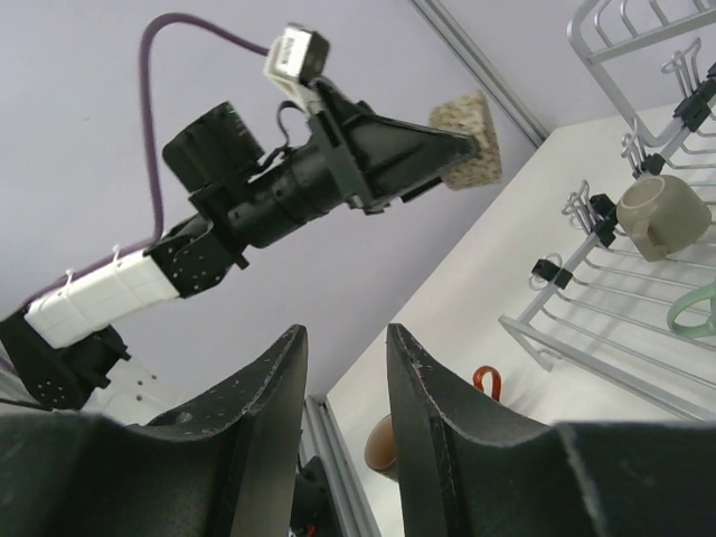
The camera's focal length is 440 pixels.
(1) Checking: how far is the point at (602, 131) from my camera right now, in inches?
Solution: Around 28.7 inches.
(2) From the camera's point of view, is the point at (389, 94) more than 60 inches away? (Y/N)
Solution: N.
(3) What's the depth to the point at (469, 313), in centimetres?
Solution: Around 67.0 centimetres.
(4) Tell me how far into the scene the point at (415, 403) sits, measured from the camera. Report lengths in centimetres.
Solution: Around 8.5 centimetres.
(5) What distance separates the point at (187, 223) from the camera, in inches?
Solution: Around 16.1 inches.
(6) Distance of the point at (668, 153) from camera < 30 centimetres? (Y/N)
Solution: N.
